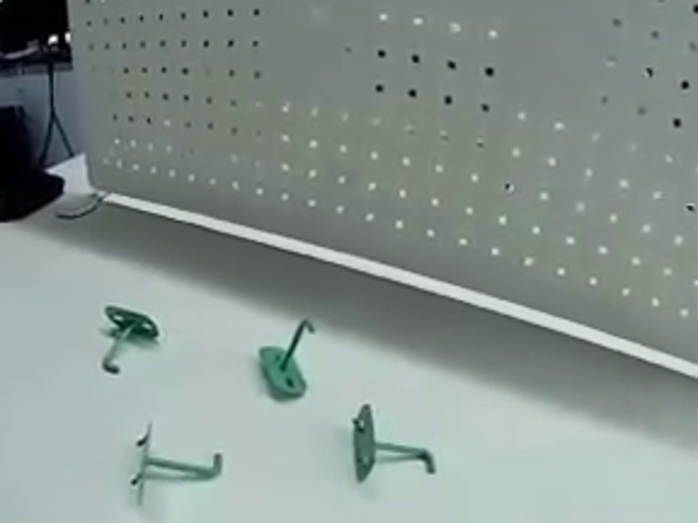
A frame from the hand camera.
(1) what depth is pixel column 161, row 221 at
A) 49.4 cm
B) 81.2 cm
Solution: A) 49.4 cm
(2) Compare the depth of pixel column 696, row 328 and pixel column 69, row 444. Which is farther?
A) pixel column 696, row 328
B) pixel column 69, row 444
Solution: A) pixel column 696, row 328
(3) For this image, determine the depth of pixel column 248, row 6.
A) 18.8 cm
B) 36.4 cm
Solution: B) 36.4 cm
(4) Camera distance of pixel column 15, row 497?
A) 45.9 cm
B) 20.9 cm
Solution: B) 20.9 cm
(5) Which lies at a shorter distance from the camera: pixel column 1, row 10 or pixel column 391, row 420?
A) pixel column 1, row 10
B) pixel column 391, row 420
Solution: B) pixel column 391, row 420
(6) Between pixel column 696, row 328 and pixel column 1, row 10, how far is it?
A) 640.8 cm
B) 225.0 cm
C) 318.9 cm
D) 452.1 cm
Solution: C) 318.9 cm
